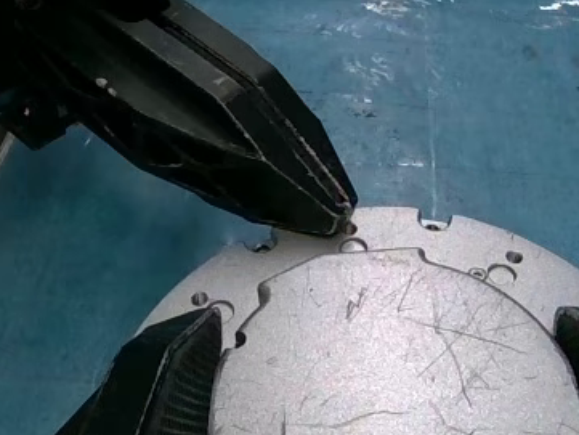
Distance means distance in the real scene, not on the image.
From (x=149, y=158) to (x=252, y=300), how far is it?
0.127ft

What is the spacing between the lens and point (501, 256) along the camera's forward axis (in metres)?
0.11

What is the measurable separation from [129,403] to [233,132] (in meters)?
0.06

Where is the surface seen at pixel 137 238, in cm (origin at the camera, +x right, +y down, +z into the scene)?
(-4.3, 0.6, 17.9)

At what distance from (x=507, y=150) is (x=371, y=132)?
0.04m

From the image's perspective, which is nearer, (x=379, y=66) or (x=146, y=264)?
(x=146, y=264)

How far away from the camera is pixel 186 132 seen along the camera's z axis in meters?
0.12

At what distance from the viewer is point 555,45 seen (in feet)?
0.81

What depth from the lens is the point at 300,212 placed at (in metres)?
0.12

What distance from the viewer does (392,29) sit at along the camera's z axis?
0.829ft

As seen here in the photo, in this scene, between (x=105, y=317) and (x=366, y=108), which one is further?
(x=366, y=108)

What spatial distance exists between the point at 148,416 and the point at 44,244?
0.399 ft

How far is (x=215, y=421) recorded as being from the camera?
8.3cm

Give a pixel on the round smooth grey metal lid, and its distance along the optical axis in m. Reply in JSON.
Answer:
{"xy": [396, 427], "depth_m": 0.080}

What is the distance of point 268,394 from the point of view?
8.5cm

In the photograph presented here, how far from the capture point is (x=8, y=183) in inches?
7.65

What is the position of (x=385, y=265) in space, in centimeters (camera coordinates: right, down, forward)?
(1.6, 0.8, 10.3)

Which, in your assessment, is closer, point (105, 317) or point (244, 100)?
point (244, 100)
